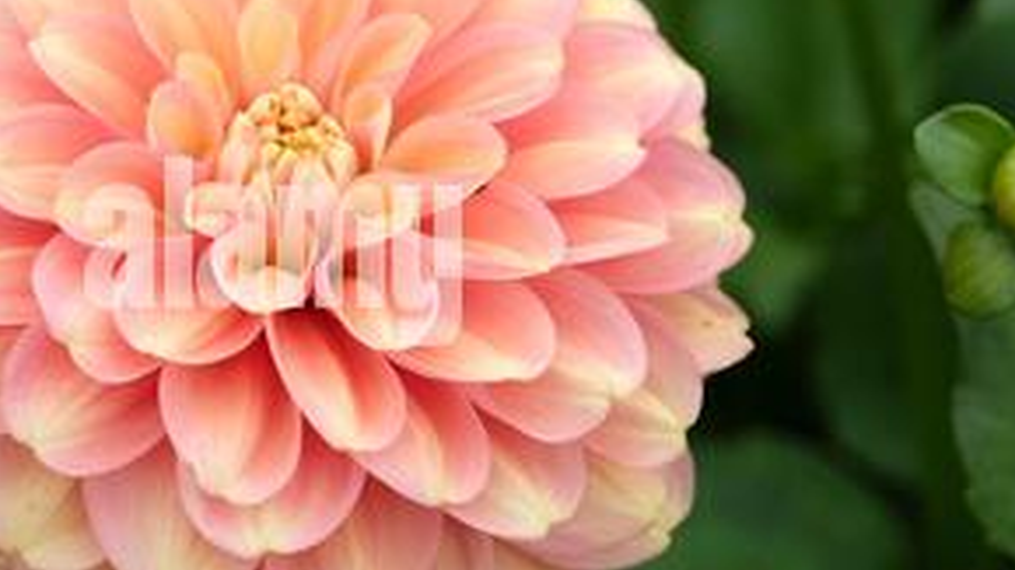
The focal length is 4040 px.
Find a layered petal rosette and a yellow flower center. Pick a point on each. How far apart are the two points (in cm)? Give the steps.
Layered petal rosette: at (288, 278), depth ≈ 45.4 cm
Yellow flower center: at (288, 138), depth ≈ 46.3 cm
Gap in the image plane ≈ 1.6 cm
Depth gap = 46.3 - 45.4 = 0.9 cm
Distance = √(gap in the image plane² + depth gap²) = √(1.6² + 0.9²) = 1.8 cm
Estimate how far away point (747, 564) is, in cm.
55.3
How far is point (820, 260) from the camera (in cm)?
61.5
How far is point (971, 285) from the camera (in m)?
0.46
